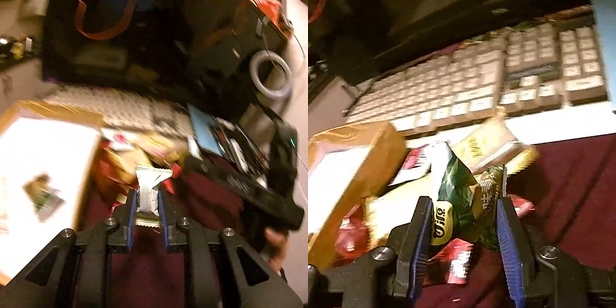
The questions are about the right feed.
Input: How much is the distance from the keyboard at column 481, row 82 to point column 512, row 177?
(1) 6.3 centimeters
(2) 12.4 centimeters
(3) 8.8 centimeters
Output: 2
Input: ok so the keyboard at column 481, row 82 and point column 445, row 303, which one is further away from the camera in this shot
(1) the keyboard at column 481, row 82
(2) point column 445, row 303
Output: 1
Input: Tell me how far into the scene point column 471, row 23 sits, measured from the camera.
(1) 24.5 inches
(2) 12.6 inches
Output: 2
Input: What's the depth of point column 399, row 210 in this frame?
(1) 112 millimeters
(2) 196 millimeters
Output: 2
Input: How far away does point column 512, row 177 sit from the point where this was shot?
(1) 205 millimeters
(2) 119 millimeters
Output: 1
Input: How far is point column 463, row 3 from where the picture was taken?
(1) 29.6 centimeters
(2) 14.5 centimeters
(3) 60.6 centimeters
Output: 1
